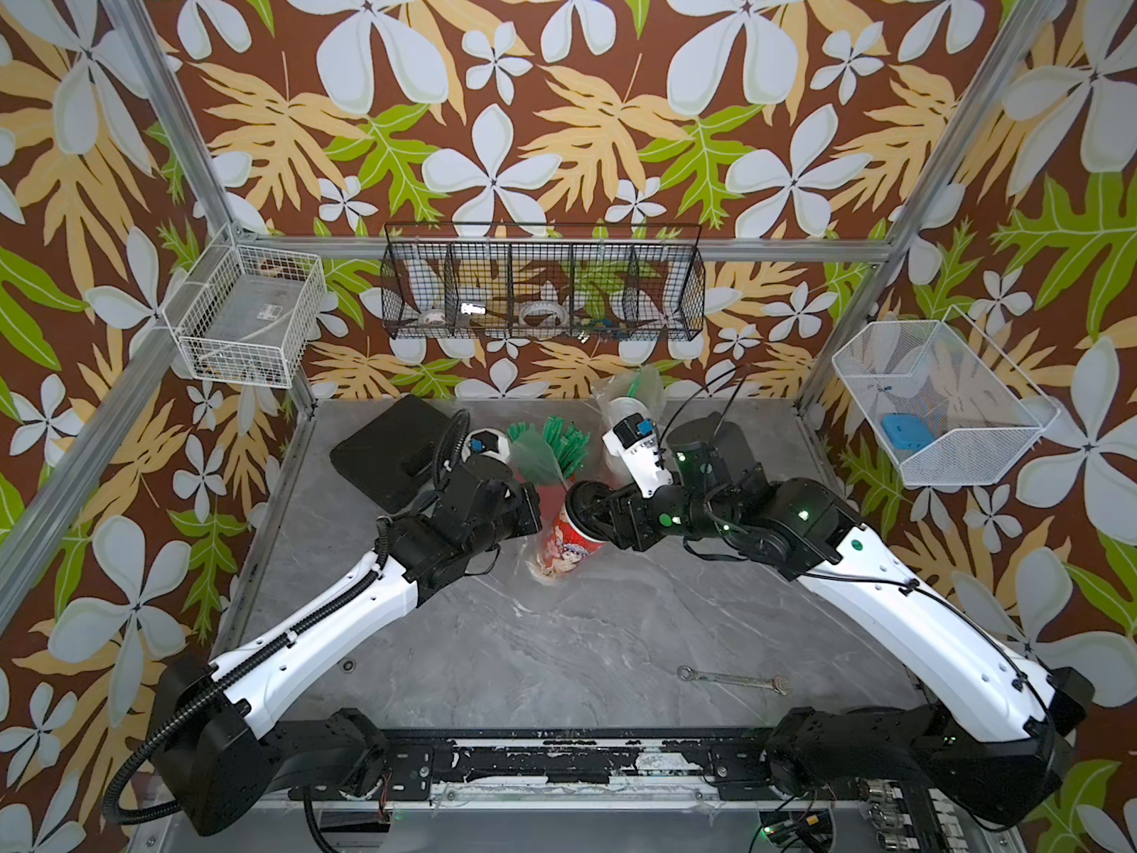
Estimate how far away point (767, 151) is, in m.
0.83
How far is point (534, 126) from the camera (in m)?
0.80
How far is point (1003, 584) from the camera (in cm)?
73.4
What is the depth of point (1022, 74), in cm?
72.5
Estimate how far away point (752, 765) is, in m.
0.76
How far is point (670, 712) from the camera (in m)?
0.81
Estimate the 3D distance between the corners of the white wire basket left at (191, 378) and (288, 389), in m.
0.15
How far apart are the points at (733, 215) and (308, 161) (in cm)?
72.4
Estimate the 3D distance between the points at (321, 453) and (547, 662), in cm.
65.7
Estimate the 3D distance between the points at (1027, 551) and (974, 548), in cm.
8.8
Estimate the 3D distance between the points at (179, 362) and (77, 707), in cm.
47.6
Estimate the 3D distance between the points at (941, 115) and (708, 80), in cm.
38.0
